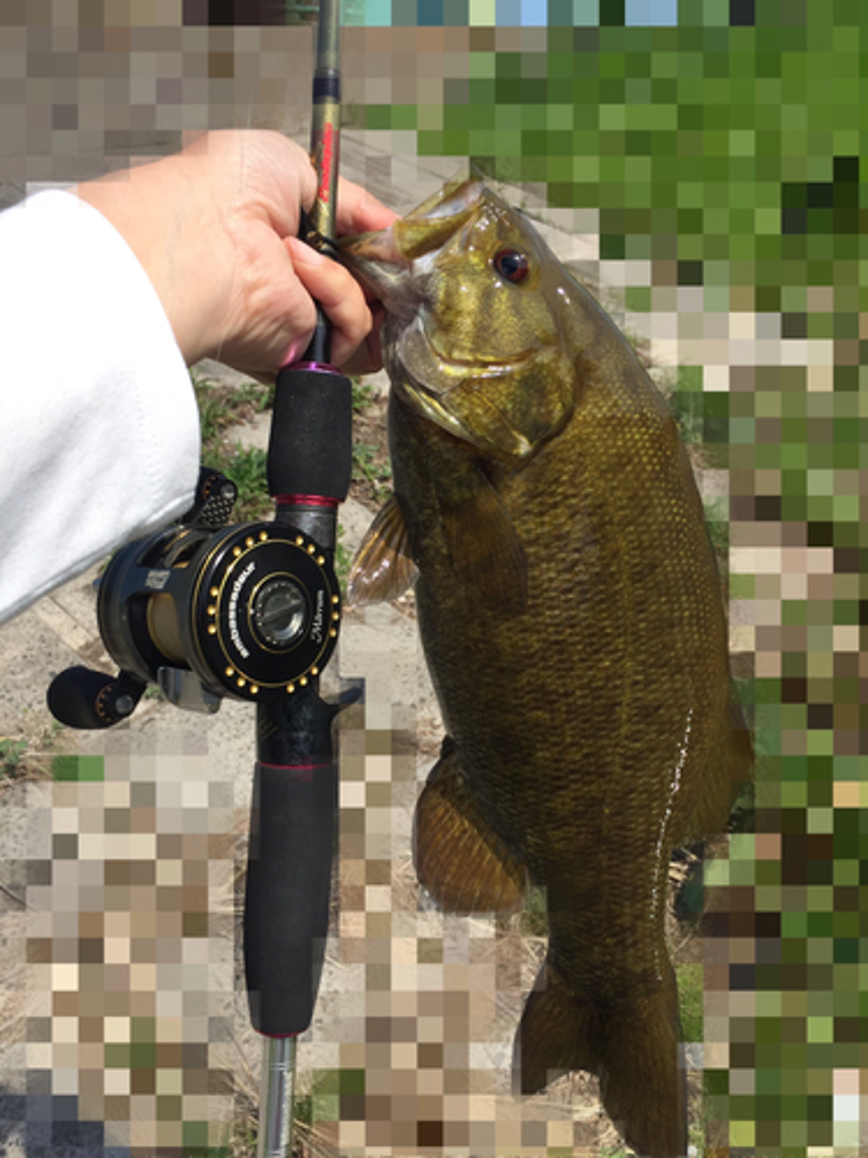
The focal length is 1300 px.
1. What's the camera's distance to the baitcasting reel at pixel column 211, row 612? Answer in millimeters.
366 mm
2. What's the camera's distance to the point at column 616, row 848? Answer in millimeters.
435 mm
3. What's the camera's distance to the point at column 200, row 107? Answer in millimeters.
392 mm
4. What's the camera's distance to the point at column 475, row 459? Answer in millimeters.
408 mm
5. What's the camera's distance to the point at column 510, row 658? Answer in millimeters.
415 mm
